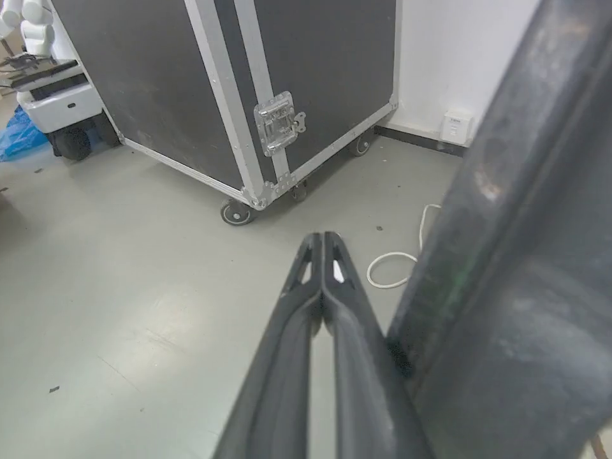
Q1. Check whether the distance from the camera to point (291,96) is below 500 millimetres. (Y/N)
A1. N.

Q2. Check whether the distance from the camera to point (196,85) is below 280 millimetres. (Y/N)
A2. N.

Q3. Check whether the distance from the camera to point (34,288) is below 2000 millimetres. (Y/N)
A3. Y.

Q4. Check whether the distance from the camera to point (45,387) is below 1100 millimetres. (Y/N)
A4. Y.

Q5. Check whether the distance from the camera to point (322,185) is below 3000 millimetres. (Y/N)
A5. Y.

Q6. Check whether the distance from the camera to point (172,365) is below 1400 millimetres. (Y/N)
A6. Y.

